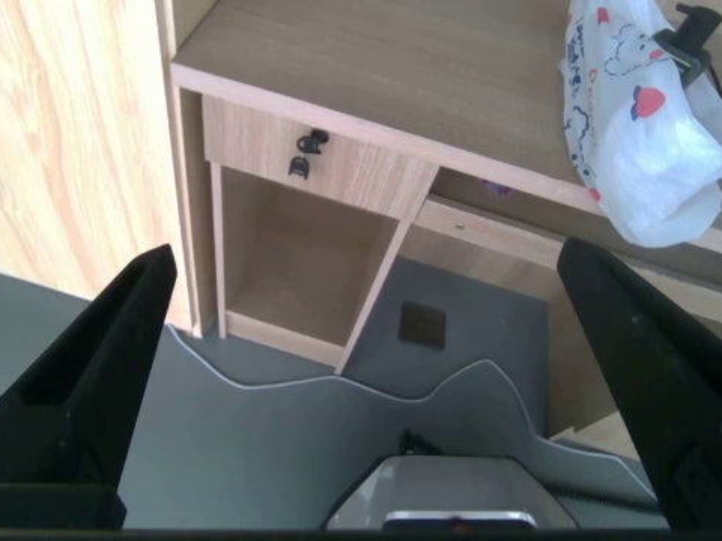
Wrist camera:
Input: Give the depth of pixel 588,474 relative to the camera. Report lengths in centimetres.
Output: around 113.9 centimeters
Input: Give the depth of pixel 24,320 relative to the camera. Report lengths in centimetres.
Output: around 102.2 centimeters
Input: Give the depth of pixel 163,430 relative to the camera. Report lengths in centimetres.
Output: around 96.5 centimeters
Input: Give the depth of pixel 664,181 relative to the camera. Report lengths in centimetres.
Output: around 47.3 centimeters
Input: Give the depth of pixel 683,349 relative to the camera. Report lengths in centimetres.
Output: around 9.9 centimeters
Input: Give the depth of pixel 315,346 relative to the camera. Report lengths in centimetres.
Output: around 104.0 centimeters
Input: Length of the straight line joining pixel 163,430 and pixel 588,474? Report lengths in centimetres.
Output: around 93.7 centimeters
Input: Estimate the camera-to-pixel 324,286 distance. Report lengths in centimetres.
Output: around 109.1 centimeters
